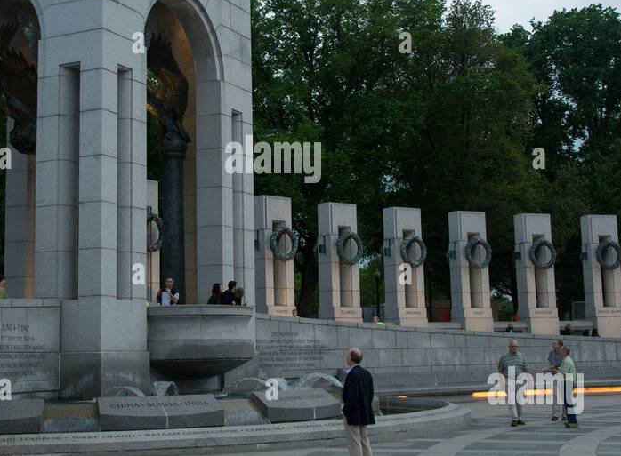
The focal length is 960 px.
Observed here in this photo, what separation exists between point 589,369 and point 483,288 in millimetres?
5064

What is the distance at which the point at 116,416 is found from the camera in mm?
15886

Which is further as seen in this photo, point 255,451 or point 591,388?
point 591,388

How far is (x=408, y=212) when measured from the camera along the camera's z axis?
3598 cm

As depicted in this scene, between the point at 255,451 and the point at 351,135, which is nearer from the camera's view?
the point at 255,451

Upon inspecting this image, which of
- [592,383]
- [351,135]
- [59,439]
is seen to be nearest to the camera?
[59,439]

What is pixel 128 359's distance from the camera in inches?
770

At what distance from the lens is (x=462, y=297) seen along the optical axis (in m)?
36.7

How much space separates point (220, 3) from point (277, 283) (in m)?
12.9

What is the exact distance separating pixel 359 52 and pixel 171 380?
98.4ft

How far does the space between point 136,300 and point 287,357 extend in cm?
689

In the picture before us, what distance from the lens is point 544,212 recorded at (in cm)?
4861

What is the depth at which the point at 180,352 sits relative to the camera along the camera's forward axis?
20442 millimetres

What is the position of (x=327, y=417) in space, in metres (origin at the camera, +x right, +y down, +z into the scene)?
(0.32, 3.59, 18.37)

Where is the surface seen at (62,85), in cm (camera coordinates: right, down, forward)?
(-523, -300, 2005)

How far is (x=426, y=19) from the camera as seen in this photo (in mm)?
49147

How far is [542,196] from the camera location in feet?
158

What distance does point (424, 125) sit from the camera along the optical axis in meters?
47.9

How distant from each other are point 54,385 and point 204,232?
244 inches

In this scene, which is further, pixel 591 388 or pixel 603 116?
pixel 603 116

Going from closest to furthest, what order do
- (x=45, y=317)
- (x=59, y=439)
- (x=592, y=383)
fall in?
(x=59, y=439)
(x=45, y=317)
(x=592, y=383)

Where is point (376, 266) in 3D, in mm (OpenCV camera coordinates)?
(4227, 2441, 61866)

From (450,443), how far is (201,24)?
12.2 metres
